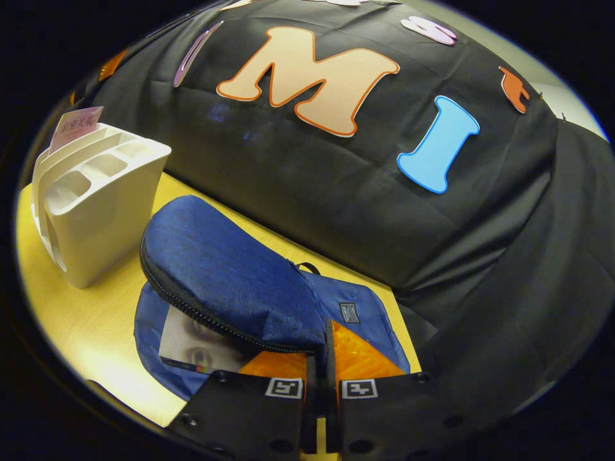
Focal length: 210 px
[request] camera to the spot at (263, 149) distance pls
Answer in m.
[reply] 0.467
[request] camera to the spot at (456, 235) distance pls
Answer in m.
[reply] 0.493
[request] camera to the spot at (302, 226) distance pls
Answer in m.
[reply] 0.555
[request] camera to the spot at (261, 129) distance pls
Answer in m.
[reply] 0.441
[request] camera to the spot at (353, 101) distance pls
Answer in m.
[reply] 0.373
